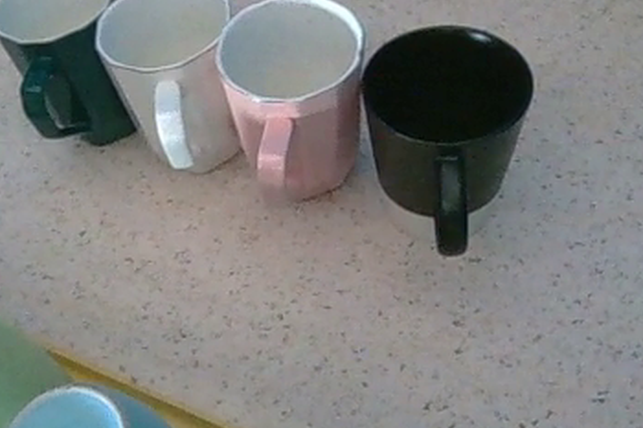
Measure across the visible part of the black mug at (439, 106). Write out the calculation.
Real size: about 10.7 cm
Endpoints: (404, 210), (467, 28)
Size in pixels = sqrt((467 - 404)^2 + (210 - 28)^2) = 193 px
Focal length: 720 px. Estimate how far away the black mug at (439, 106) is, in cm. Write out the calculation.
Depth = focal length * real size / size in pixels = 720 * 10.7 / 193 = 39.9 cm
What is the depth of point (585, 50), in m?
0.515
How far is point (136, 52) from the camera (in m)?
0.452
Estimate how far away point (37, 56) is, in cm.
44.4
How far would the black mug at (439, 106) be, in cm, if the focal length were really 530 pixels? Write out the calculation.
Depth = focal length * real size / size in pixels = 530 * 10.7 / 193 = 29.4 cm
